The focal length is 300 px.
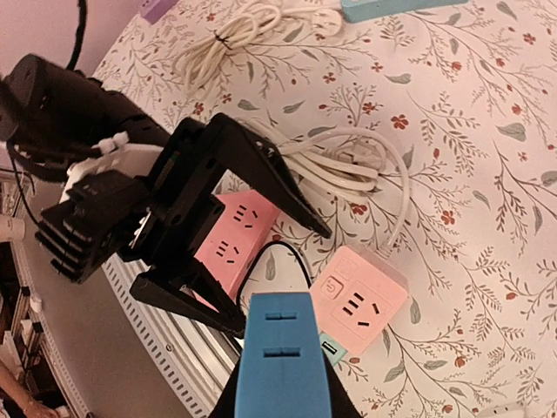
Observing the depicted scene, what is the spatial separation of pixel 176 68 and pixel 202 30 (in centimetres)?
8.8

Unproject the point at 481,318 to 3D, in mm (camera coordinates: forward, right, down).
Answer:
(224, 192, 105)

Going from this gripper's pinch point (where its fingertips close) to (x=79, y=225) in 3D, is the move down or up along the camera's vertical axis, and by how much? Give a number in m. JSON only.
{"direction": "up", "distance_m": 0.046}

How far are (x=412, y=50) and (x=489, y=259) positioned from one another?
0.230 m

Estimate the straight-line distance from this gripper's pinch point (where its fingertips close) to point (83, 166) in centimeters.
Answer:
10.5

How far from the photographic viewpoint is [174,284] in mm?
186

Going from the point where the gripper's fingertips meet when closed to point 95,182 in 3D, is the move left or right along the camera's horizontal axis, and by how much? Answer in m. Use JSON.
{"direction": "left", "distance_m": 0.073}

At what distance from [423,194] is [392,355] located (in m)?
0.161

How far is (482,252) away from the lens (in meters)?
0.231

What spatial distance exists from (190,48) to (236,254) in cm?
27.5

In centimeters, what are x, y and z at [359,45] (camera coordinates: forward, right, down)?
(29.5, 8.9, -18.3)

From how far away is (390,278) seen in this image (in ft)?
0.600

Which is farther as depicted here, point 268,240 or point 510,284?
point 268,240

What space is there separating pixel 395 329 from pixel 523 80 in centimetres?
29.2

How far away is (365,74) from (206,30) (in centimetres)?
26.1

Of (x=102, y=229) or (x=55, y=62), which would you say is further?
(x=55, y=62)

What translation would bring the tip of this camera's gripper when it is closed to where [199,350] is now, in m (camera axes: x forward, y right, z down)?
(0.249, -0.104, 0.131)

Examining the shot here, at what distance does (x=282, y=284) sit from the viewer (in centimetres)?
30.8

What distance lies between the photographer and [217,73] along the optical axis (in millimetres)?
371

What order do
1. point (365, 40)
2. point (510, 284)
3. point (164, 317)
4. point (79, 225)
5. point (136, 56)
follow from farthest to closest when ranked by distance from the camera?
point (136, 56) → point (164, 317) → point (365, 40) → point (510, 284) → point (79, 225)

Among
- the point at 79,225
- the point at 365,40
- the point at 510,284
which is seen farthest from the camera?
the point at 365,40

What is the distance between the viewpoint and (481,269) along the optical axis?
230 millimetres

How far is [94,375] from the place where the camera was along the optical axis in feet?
1.445

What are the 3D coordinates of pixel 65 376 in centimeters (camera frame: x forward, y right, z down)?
(49.5, -50.7, 40.0)

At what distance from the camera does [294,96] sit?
12.64 inches

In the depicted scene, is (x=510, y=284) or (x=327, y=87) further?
(x=327, y=87)

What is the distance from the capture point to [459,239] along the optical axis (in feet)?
0.793
